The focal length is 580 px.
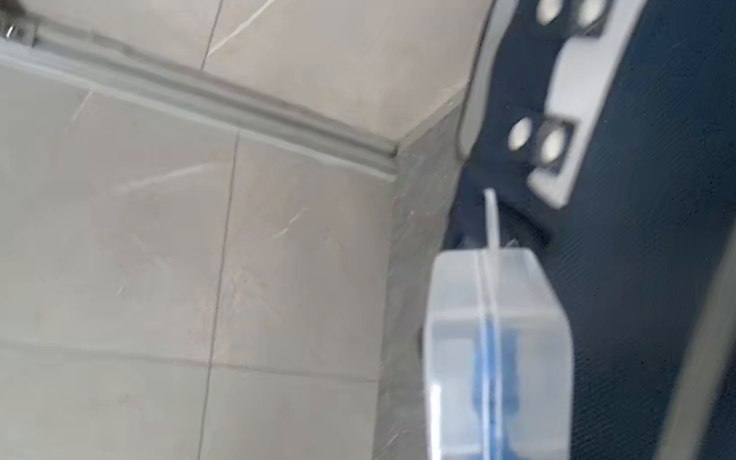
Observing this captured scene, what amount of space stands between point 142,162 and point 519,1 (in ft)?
1.70

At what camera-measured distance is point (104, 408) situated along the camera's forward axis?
2.165 feet

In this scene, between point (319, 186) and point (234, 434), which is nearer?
point (234, 434)

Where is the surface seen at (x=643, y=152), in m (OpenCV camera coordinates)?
(0.104, -0.028, 0.208)

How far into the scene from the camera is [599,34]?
0.25 m

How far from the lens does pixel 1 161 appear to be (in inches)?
26.80

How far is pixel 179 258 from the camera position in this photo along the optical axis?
2.347 feet

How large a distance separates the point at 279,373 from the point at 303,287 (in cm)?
10.3

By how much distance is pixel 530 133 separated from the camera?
28.7cm

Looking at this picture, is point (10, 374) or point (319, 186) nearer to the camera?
point (10, 374)

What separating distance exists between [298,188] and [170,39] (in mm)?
191

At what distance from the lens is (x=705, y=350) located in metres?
0.16

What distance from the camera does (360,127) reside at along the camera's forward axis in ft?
2.65

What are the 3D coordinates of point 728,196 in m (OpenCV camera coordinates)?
(0.115, -0.011, 0.169)

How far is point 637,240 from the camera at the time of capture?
0.20 m

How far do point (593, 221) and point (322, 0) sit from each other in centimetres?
43.1

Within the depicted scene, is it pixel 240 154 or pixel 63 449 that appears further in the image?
pixel 240 154
